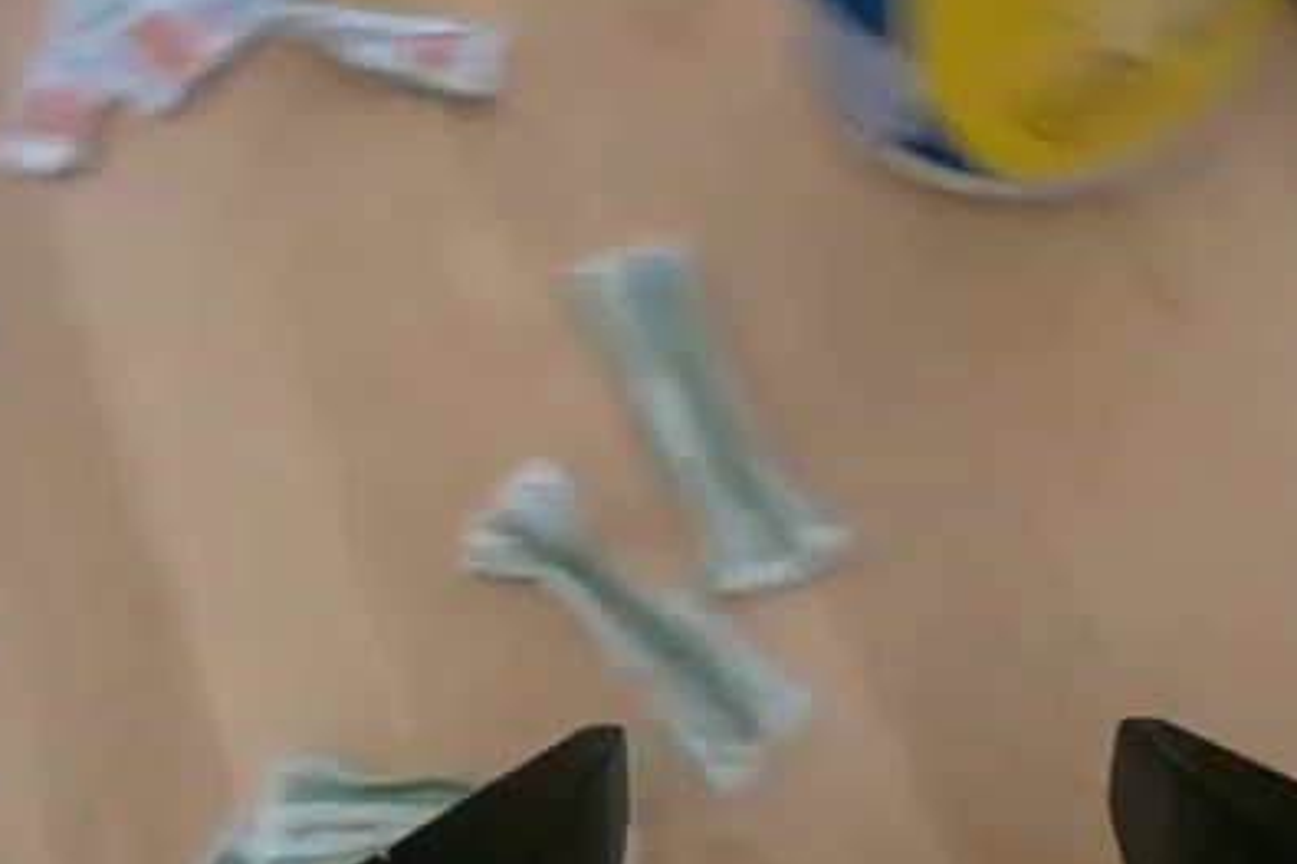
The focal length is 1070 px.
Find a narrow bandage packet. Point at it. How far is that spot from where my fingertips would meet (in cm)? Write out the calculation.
Where the fingertips would meet: pixel (868, 760), depth ~ 10.9 cm
Narrow bandage packet: pixel (733, 704), depth ~ 22.5 cm
Ahead = object depth - fingertip depth = 22.5 - 10.9 = 11.6 cm
Right of the fingertips ~ -1.7 cm
Down from the fingertips ~ 0.8 cm
Total distance = sqrt(ahead**2 + right**2 + down**2) = sqrt(11.6**2 + (-1.7)**2 + 0.8**2) = 11.8 cm
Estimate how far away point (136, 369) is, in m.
0.27
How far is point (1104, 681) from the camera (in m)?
0.21
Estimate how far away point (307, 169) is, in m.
0.28
